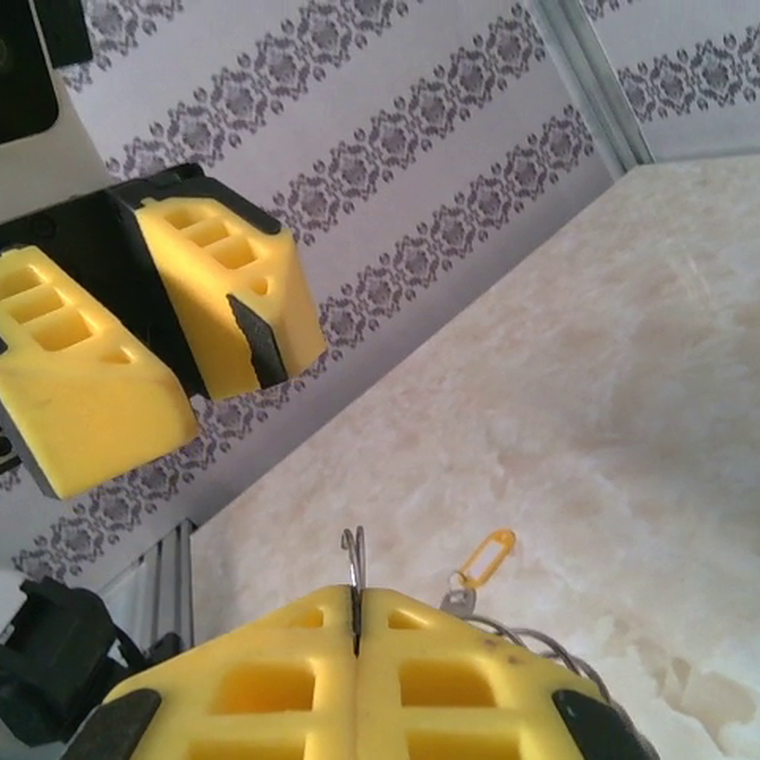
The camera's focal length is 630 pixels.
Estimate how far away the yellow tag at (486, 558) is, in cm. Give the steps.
Actual size ≈ 4.7 cm
Edge pixels: (465, 585), (509, 530)
Apparent size = √((509 - 465)² + (585 - 530)²) = 70 px
Distance = focal length · actual size / apparent size = 630 · 4.7 / 70 = 42.3 cm
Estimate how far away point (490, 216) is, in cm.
78.4
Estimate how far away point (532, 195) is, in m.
0.792
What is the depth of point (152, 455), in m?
0.123
